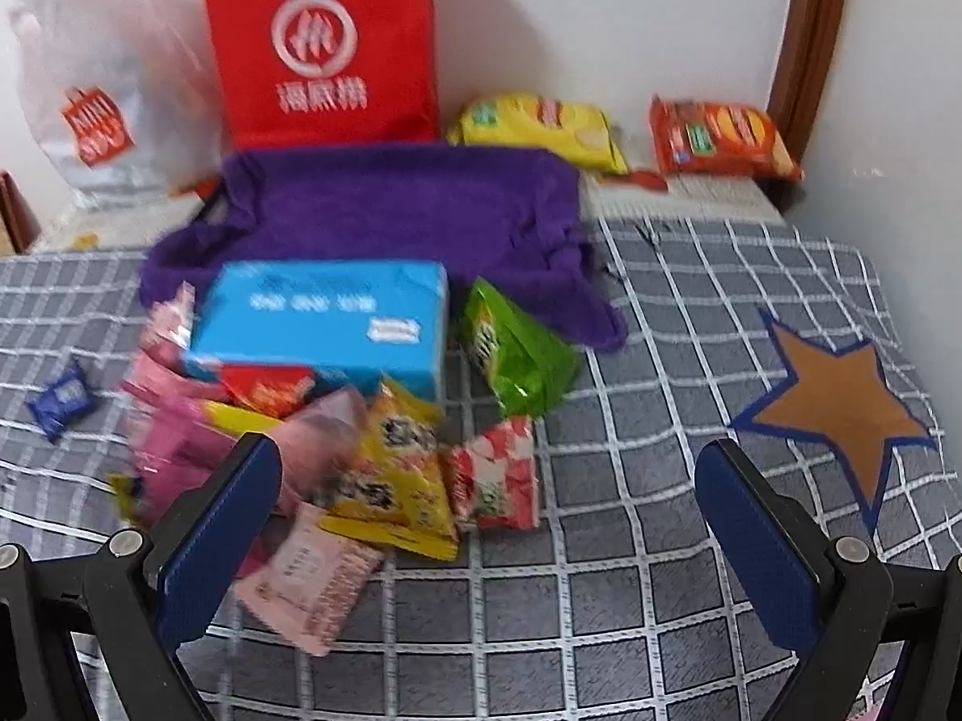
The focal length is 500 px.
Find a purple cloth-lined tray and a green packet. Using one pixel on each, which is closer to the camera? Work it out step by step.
Purple cloth-lined tray: at (388, 209), depth ≈ 44.9 cm
Green packet: at (518, 355), depth ≈ 28.1 cm
Depths: 28.1 < 44.9
Answer: green packet
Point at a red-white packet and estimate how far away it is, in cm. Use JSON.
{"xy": [494, 476], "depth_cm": 23.6}
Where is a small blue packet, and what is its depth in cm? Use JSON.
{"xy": [65, 395], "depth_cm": 26.5}
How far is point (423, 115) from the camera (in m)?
0.477
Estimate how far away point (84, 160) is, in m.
0.421
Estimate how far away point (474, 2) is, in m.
0.498
